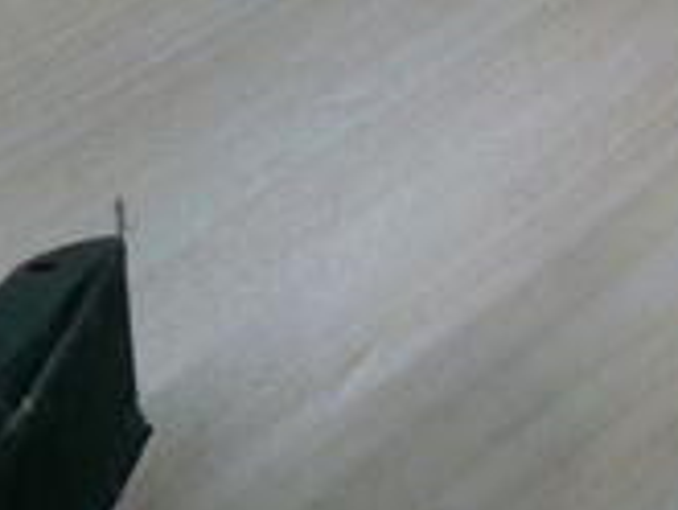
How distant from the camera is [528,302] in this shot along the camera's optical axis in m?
0.130

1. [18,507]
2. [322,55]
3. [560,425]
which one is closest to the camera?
[18,507]

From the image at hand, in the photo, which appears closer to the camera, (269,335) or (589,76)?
(269,335)

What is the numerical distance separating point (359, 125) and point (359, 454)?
0.051 meters

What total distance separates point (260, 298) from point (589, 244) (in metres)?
0.050

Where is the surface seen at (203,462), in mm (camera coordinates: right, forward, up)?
(-17, 117, -27)

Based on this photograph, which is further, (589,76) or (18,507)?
(589,76)

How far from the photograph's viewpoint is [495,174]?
0.454 feet

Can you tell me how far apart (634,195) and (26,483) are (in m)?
0.103

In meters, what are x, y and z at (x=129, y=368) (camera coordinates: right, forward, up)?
(-0.022, 0.097, -0.012)

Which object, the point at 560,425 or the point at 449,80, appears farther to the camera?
the point at 449,80

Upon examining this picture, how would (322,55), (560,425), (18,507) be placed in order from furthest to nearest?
(322,55)
(560,425)
(18,507)

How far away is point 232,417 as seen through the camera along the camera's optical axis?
12.0 cm

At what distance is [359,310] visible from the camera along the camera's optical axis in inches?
5.02

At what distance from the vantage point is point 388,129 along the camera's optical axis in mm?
140

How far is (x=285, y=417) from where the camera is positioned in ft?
0.396

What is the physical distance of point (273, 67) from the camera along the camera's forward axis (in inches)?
5.62

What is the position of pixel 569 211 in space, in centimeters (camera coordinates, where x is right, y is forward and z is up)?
(3.6, 13.7, 0.7)

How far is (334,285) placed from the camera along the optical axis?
0.423 ft

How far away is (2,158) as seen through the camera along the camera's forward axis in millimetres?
133

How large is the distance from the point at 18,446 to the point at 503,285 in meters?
0.081
